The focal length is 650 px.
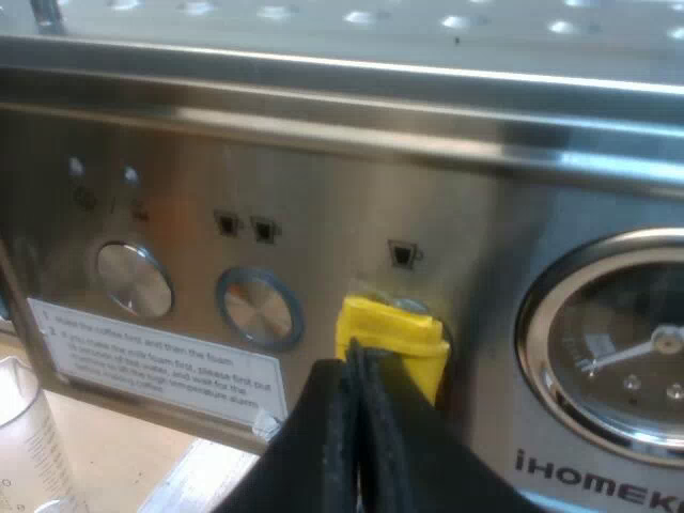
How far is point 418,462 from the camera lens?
0.09 meters

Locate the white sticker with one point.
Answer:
(160, 363)

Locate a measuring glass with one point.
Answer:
[27,438]

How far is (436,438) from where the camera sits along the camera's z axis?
3.67 inches

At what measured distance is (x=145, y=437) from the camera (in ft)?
1.54

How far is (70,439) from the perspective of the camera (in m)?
0.47

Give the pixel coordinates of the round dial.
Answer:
(631,353)

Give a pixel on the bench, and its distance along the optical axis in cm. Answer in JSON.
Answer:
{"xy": [128, 460], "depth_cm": 45.3}

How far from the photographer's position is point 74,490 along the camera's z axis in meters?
0.43

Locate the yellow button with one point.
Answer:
(390, 331)

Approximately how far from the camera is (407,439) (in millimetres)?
94

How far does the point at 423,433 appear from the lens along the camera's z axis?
9.5cm
